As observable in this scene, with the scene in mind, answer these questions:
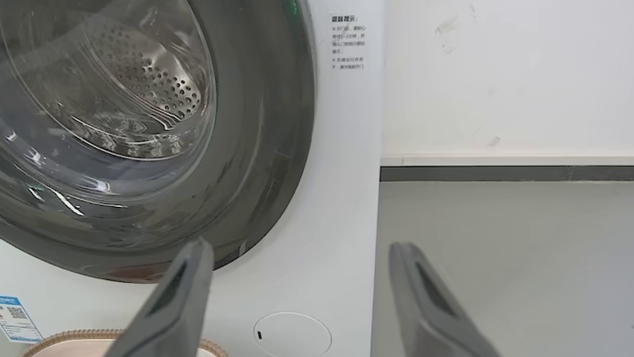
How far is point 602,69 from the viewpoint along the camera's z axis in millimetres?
991

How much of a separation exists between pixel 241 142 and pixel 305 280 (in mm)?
220

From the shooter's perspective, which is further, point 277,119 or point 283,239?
point 283,239

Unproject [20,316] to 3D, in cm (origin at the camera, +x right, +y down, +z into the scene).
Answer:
(-46.8, 21.5, 66.4)

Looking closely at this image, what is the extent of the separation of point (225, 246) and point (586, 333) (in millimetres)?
621

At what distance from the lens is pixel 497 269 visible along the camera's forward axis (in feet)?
2.86

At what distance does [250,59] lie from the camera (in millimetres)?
389

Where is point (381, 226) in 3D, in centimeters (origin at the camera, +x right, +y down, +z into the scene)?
(14.0, 10.7, 100.4)

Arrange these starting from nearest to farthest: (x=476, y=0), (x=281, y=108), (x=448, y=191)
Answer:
1. (x=281, y=108)
2. (x=476, y=0)
3. (x=448, y=191)

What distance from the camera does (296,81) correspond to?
382 millimetres

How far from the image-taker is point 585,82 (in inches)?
39.56

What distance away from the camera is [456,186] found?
113.1cm

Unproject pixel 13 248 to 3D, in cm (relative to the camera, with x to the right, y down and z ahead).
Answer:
(-41.5, 9.4, 58.5)

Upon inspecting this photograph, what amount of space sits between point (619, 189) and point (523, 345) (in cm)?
57.9

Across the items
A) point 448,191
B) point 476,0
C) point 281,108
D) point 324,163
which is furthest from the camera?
point 448,191

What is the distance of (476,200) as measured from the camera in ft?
3.53

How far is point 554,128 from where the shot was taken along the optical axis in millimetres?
1059

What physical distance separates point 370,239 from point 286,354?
0.826 feet

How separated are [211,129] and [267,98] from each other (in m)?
0.08

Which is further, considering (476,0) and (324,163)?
(476,0)

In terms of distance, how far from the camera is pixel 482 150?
1.09 meters

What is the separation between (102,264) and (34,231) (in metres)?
0.09
